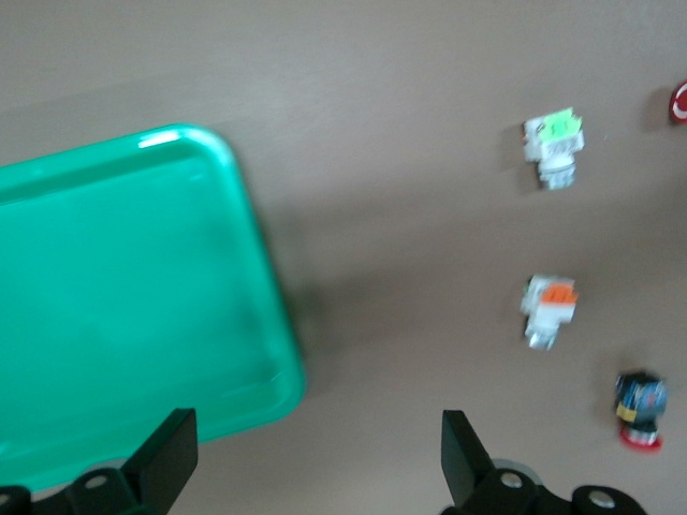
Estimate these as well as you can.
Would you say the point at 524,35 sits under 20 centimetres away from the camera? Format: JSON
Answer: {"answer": false}
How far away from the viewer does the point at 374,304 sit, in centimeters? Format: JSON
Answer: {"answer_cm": 39.3}
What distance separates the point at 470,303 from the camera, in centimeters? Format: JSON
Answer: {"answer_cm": 40.4}
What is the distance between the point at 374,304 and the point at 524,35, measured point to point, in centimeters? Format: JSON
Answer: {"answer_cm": 26.7}
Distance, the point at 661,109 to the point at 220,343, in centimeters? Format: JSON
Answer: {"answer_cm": 46.0}
